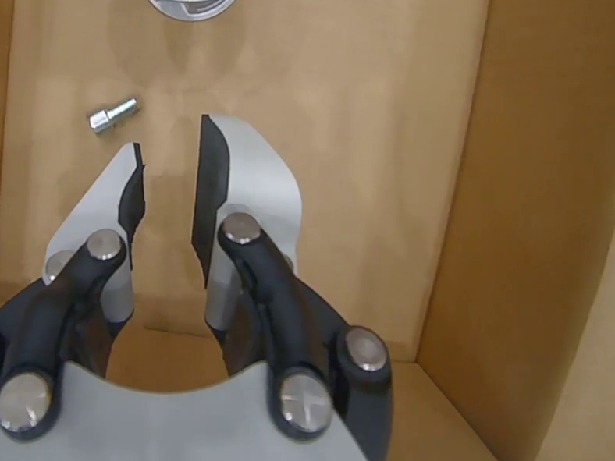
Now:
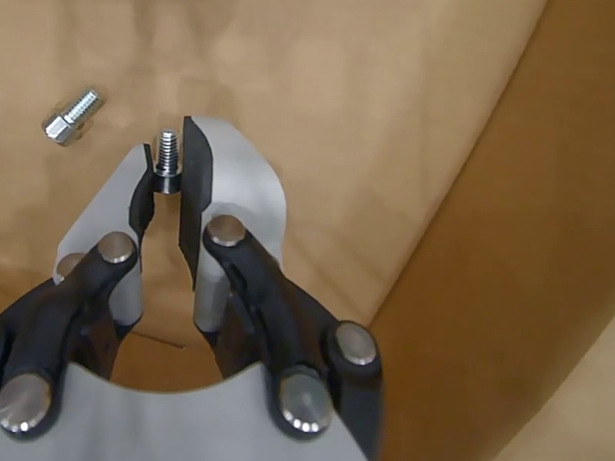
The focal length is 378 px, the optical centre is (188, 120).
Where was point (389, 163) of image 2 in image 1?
[406, 134]
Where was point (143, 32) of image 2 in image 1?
[179, 61]
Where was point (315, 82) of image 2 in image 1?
[325, 76]
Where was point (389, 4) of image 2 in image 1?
[368, 4]
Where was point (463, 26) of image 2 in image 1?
[433, 10]
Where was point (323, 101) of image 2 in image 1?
[335, 91]
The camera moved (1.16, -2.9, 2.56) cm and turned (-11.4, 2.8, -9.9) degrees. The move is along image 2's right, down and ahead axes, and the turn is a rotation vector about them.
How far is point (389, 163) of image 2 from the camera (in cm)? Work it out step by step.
Same point in image 1: (406, 134)
Lens distortion: small
Without the rotation = (406, 134) rotated by (11.4, -2.8, 9.9) degrees = (384, 94)
Disparity in y = 94 - 163 = -69 px
Pixels from centre = 94 - 120 = -26 px
Depth = (focal length * move down - pixels from centre * move ahead) / disparity = (378 * (-2.9) - (-26) * 2.56) / (-69) = (-1096.2 - (-66.56)) / (-69) = -1029.64 / (-69) = 14.9 cm
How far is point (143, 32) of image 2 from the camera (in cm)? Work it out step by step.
Same point in image 1: (179, 61)
Lens distortion: small
Without the rotation = (179, 61) rotated by (11.4, -2.8, 9.9) degrees = (177, -22)
Disparity in y = -22 - 32 = -54 px
Pixels from centre = -22 - 120 = -142 px
Depth = (focal length * move down - pixels from centre * move ahead) / disparity = (378 * (-2.9) - (-142) * 2.56) / (-54) = (-1096.2 - (-363.52)) / (-54) = -732.68 / (-54) = 13.6 cm
